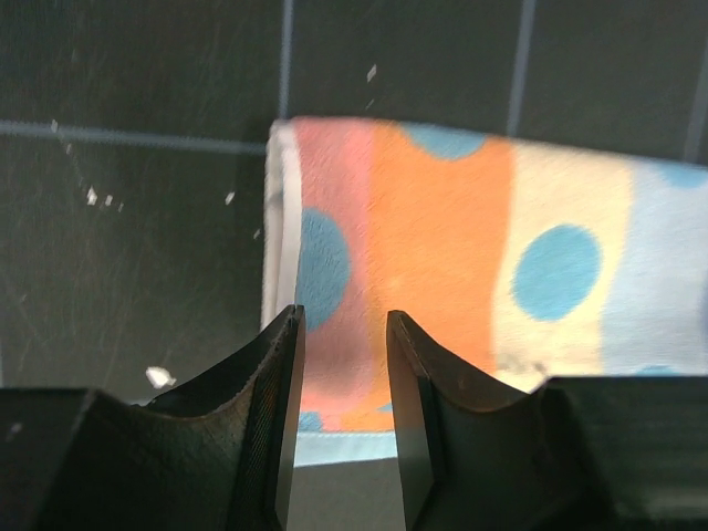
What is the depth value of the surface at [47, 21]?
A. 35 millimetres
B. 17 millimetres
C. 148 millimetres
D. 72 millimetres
C
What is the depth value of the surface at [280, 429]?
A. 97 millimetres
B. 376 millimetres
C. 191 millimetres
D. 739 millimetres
A
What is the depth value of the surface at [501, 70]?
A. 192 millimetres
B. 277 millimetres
A
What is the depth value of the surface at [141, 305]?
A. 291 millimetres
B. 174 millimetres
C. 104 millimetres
B
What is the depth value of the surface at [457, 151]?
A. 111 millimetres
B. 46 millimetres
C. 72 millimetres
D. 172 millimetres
D
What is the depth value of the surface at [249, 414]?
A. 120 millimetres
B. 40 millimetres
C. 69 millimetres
C
